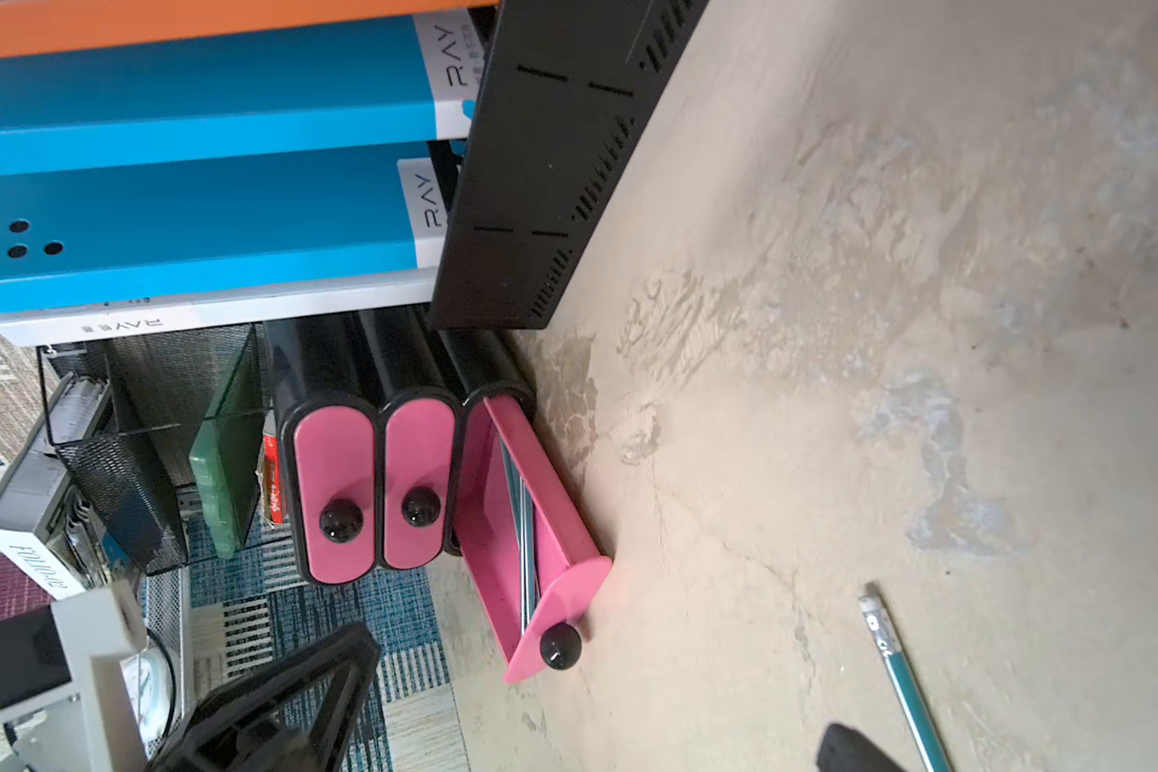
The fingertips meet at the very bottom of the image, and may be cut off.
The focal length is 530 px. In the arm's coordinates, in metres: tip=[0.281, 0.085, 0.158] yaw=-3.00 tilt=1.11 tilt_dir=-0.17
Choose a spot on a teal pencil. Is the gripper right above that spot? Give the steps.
Teal pencil: pixel (874, 612)
Where the gripper would land: (993, 600)
Offset right in the image ≈ -0.034 m
Offset up in the image ≈ -0.017 m
Image right, in the arm's axes = (cos(yaw), sin(yaw)) = (cos(-3.00), sin(-3.00)) = (-0.990, -0.141)
Image up, in the arm's axes = (-sin(yaw), cos(yaw)) = (0.141, -0.990)
Move = offset right × image right + offset up × image up = -0.034 × (-0.990, -0.141) + (-0.017) × (0.141, -0.990) = (0.031, 0.022) m
Target = tip + move = (0.281, 0.085) + (0.031, 0.022) = (0.312, 0.107) m
Length of the move = √(0.031² + 0.022²) = 0.038 m
Lined up (within 0.02 m)? 0.038 ≥ 0.02, so no
